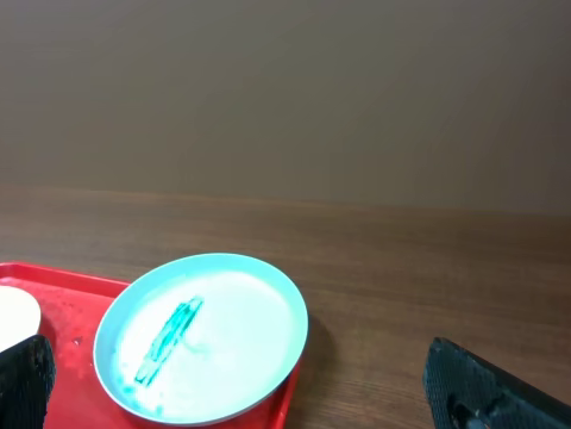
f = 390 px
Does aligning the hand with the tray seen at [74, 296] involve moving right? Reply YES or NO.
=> NO
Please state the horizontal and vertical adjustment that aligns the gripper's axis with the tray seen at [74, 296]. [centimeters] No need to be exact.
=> left: 19cm, down: 19cm
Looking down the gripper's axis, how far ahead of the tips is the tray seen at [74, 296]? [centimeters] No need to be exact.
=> approx. 28cm
